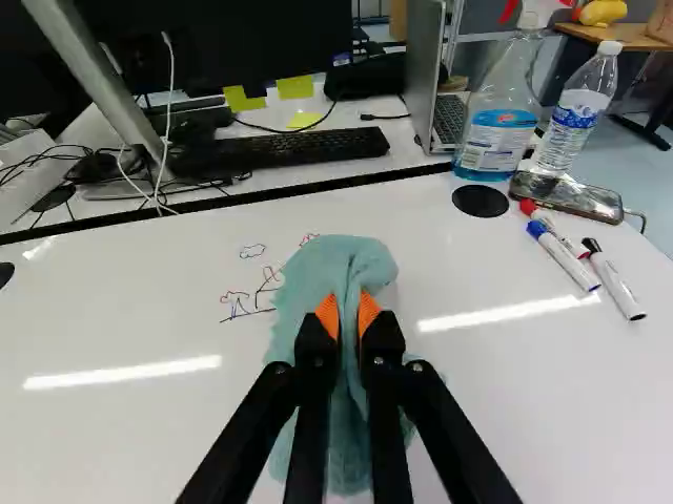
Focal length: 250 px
Next: pixel (566, 176) or pixel (233, 447), which is closer to the camera?
Pixel (233, 447)
Not the pixel distance, the real one: how far is pixel (233, 447) from pixel (612, 110)? [centimeters] A rough figure will do.
328 cm
how far between pixel (605, 317) and pixel (288, 486)
[centimeters] A rough figure will do.
38 cm
Need depth of pixel (226, 373) from the camera. [centimeters] A rough figure will do.
27 cm
Given pixel (612, 110) and pixel (288, 486), return the one closer to the camera.
Pixel (288, 486)
From this vantage point, how far off is pixel (605, 317)? [centimeters] A rough figure will do.
28 cm
